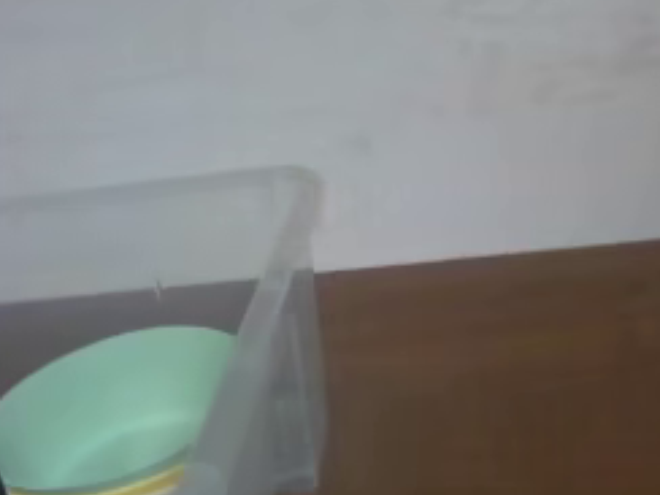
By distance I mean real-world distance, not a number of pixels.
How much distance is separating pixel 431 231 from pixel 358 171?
2.72 inches

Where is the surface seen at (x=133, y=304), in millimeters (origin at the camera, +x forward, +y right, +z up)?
(490, -103, -30)

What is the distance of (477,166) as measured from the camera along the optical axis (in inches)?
24.19

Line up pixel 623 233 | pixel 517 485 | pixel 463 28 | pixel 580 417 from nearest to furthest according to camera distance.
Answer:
pixel 517 485, pixel 580 417, pixel 463 28, pixel 623 233

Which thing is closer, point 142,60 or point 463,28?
point 463,28

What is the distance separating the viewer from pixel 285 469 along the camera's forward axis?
44.2 cm

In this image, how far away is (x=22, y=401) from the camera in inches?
17.02

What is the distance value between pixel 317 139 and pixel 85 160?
17.2 cm

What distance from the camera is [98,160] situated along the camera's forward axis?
0.657 m

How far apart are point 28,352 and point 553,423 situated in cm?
28.8

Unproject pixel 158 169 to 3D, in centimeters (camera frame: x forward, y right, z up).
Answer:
(65.2, -12.1, 5.8)

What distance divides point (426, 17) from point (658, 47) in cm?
15.7

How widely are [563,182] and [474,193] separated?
64 mm

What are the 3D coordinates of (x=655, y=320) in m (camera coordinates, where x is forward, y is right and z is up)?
(0.514, 0.197, -0.044)

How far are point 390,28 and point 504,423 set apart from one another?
0.276m

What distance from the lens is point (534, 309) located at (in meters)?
0.555

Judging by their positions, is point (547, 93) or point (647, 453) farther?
point (547, 93)

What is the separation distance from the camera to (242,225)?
46.6 cm

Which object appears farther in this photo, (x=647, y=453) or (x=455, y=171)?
(x=455, y=171)

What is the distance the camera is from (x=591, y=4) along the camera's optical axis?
55.4 centimetres

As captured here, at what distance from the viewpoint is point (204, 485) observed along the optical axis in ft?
0.761

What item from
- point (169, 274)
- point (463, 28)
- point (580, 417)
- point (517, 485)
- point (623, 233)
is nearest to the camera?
point (517, 485)

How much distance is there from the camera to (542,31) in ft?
1.861
